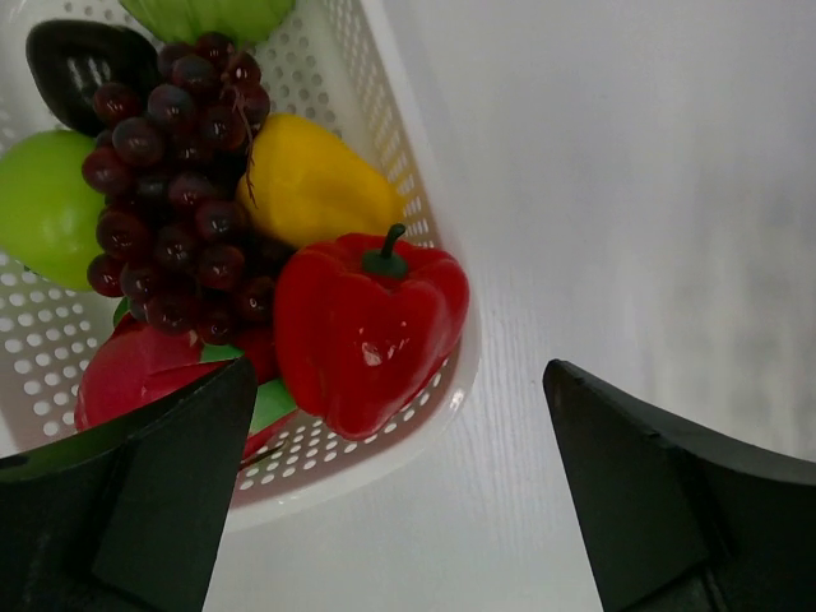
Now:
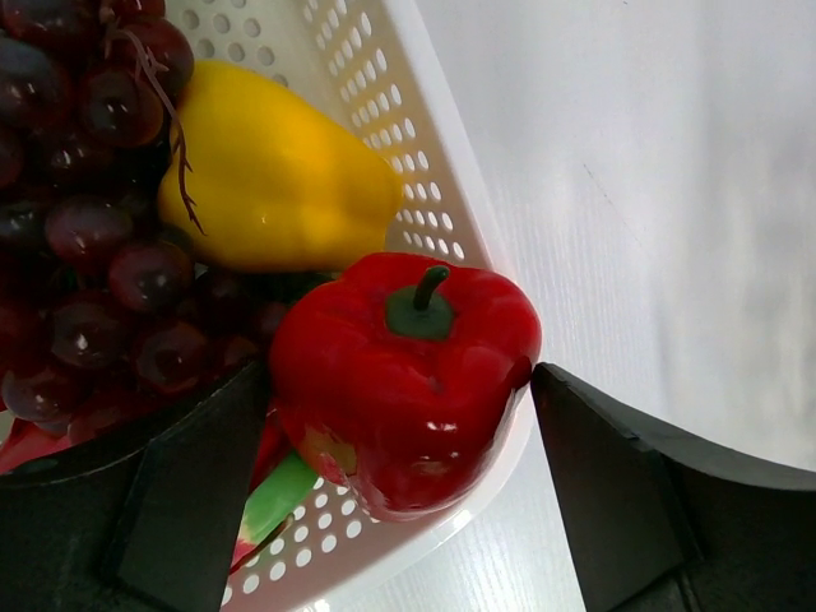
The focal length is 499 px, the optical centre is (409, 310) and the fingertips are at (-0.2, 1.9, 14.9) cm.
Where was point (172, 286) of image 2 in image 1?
[231, 226]
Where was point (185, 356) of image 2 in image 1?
[228, 266]
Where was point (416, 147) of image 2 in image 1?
[408, 172]
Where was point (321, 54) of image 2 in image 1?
[365, 116]
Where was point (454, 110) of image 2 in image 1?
[428, 145]
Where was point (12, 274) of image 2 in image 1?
[143, 214]
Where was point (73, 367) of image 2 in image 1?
[161, 268]
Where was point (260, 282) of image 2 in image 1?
[293, 250]
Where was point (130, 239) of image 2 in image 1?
[212, 198]
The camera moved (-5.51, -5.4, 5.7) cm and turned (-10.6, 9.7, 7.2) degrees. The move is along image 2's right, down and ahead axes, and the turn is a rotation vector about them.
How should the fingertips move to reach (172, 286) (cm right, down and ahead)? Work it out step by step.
In image 1: (231, 226)
Lens distortion: small
Corrected for the turn = (231, 226) rotated by (10.6, -9.7, -7.2) degrees = (100, 148)
Parallax in y = 148 - 286 = -138 px
Pixels from centre = 148 - 310 = -162 px
Depth = (focal length * move down - pixels from centre * move ahead) / parallax = (499 * (-5.4) - (-162) * 5.7) / (-138) = (-2694.6 - (-923.4)) / (-138) = -1771.2 / (-138) = 12.8 cm
Right of the camera = (x - centre x) * depth / focal length = (172 - 409) * 12.8 / 499 = -6.1 cm
Down from the camera = (y - centre y) * depth / focal length = (286 - 310) * 12.8 / 499 = -0.6 cm
Offset = (right, down, depth) - fingertips = (-6.1, -0.6, 12.8) - (-0.2, 1.9, 14.9) = (-5.9, -2.5, -2.1) cm
Between the fingers? no
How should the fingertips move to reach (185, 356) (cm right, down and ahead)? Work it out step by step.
In image 1: (228, 266)
Lens distortion: small
Corrected for the turn = (228, 266) rotated by (10.6, -9.7, -7.2) degrees = (106, 194)
Parallax in y = 194 - 356 = -162 px
Pixels from centre = 194 - 310 = -116 px
Depth = (focal length * move down - pixels from centre * move ahead) / parallax = (499 * (-5.4) - (-116) * 5.7) / (-162) = (-2694.6 - (-661.2)) / (-162) = -2033.4 / (-162) = 12.6 cm
Right of the camera = (x - centre x) * depth / focal length = (185 - 409) * 12.6 / 499 = -5.7 cm
Down from the camera = (y - centre y) * depth / focal length = (356 - 310) * 12.6 / 499 = 1.2 cm
Offset = (right, down, depth) - fingertips = (-5.7, 1.2, 12.6) - (-0.2, 1.9, 14.9) = (-5.5, -0.7, -2.3) cm
Between the fingers? no
